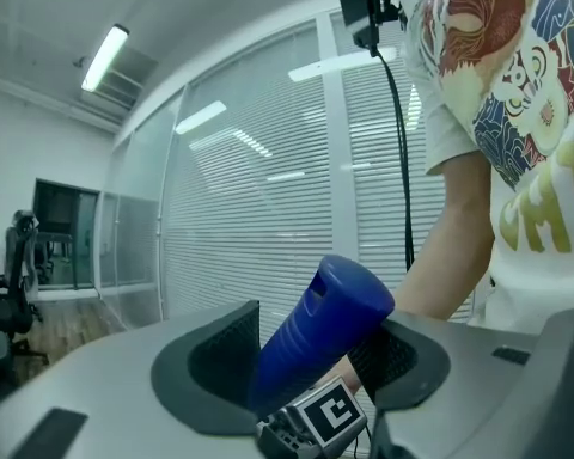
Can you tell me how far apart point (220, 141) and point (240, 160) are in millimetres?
250

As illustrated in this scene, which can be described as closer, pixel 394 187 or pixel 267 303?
pixel 394 187

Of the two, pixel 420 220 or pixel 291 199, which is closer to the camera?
pixel 420 220

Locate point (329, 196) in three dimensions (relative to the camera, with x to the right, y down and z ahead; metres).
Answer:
(0.167, -0.129, 0.687)

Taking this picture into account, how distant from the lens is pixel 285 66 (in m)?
0.82

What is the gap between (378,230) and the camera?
602 mm

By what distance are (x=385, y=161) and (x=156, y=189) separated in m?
1.66

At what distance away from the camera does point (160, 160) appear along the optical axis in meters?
1.35

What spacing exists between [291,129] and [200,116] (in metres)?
0.84

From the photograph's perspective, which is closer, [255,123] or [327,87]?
[327,87]

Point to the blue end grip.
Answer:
(318, 318)

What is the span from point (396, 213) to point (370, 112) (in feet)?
1.42

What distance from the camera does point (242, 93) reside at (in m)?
0.96

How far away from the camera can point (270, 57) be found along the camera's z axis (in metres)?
0.88

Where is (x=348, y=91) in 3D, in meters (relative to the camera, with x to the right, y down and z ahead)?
(0.271, -0.618, 0.648)

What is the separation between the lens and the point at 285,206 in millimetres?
778

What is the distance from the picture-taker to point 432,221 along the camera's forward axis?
0.52m

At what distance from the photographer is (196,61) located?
1.29 m
